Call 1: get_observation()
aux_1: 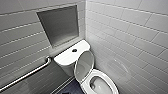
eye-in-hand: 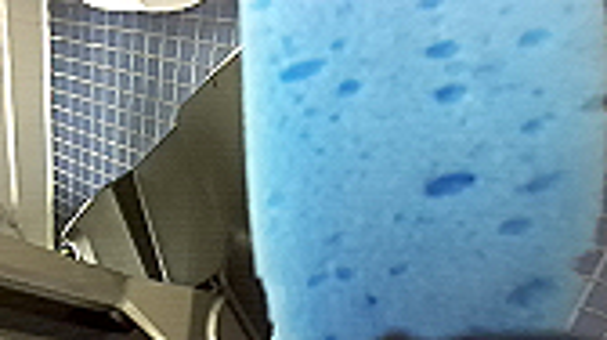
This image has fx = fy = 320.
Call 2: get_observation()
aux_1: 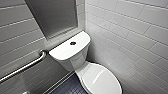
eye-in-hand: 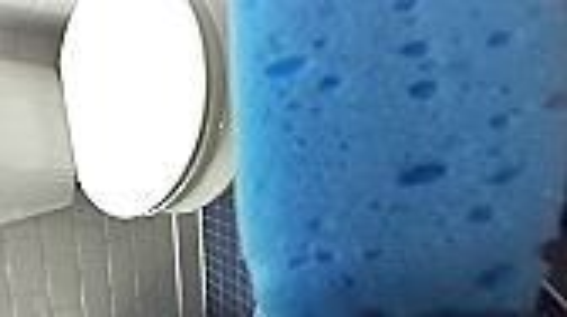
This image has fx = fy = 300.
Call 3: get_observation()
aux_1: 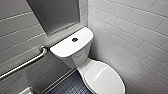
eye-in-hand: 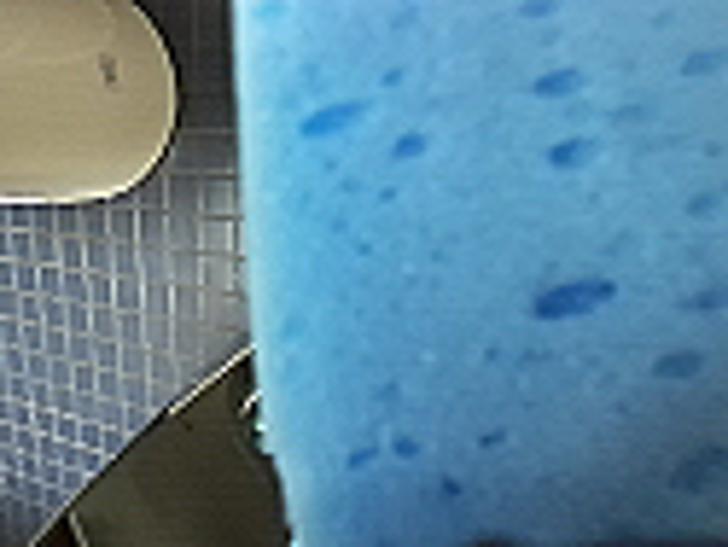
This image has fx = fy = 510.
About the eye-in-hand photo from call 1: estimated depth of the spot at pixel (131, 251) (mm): 519
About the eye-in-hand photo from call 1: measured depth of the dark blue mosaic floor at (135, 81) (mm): 821
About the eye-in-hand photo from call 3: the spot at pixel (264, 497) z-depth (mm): 365
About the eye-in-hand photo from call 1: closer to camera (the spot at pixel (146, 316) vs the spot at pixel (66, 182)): spot at pixel (146, 316)
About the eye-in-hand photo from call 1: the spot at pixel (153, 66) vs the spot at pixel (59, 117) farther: spot at pixel (59, 117)
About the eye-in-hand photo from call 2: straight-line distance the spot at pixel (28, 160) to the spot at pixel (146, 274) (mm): 598
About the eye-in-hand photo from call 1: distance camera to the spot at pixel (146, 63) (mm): 794
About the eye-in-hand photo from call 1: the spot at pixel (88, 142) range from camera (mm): 959
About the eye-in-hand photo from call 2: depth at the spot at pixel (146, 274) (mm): 1055
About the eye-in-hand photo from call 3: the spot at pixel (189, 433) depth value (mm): 384
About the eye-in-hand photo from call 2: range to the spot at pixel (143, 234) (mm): 1034
